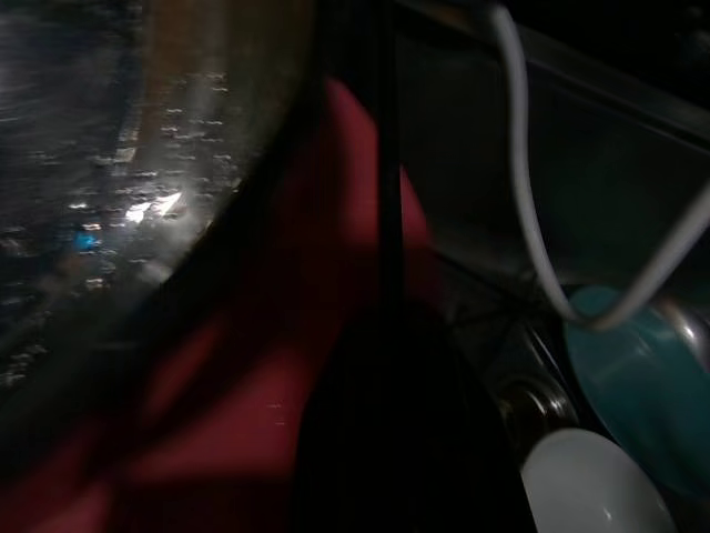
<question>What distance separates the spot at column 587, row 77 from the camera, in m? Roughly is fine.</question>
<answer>0.29 metres.</answer>
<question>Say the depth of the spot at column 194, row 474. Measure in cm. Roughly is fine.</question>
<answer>10 centimetres.</answer>
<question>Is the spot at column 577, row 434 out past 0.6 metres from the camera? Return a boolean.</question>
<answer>False</answer>
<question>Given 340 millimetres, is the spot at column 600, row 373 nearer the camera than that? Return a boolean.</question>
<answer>False</answer>
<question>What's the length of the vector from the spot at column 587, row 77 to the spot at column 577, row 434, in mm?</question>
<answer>276 millimetres.</answer>
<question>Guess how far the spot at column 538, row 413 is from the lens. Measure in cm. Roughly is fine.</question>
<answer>40 centimetres.</answer>
